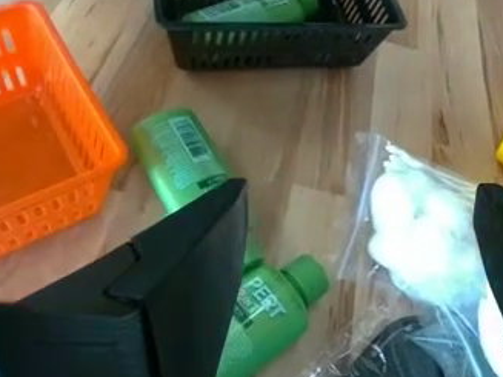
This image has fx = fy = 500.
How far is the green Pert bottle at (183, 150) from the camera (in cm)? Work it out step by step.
True span ≈ 3.7 cm
Endpoints: (147, 173), (207, 136)
Span in the image = √((207 − 147)² + (173 − 136)²) = 70 px
Distance from the camera = focal length × true span / span in the image = 500 × 3.7 / 70 = 26.4 cm
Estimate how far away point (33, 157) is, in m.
0.269
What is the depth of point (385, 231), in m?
0.279
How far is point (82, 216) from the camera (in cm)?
25.0
